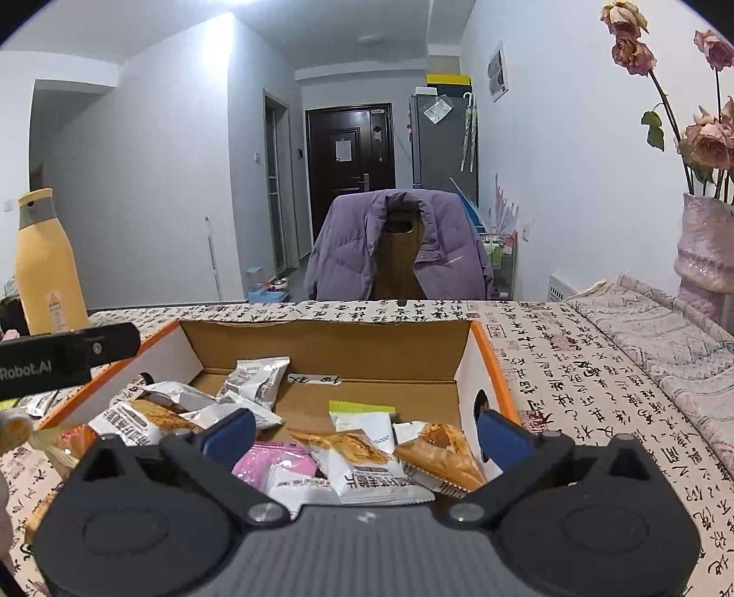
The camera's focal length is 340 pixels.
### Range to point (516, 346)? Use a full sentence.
From the lens, point (516, 346) is about 41 cm away.

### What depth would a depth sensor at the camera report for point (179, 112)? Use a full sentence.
In this image, the depth of point (179, 112) is roughly 208 cm.

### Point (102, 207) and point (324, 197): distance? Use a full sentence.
From point (102, 207) to point (324, 197) it is 286 cm.

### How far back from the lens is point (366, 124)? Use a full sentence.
From the viewpoint of this photo, point (366, 124) is 394 cm away.

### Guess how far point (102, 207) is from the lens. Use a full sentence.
The depth of point (102, 207) is 240 cm.

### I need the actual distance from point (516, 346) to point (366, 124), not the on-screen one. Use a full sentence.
A straight line from point (516, 346) to point (366, 124) would be 449 cm long.

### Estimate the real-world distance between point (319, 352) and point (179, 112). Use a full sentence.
Point (179, 112) lies at a distance from point (319, 352) of about 295 cm.

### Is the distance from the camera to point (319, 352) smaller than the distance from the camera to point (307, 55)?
Yes

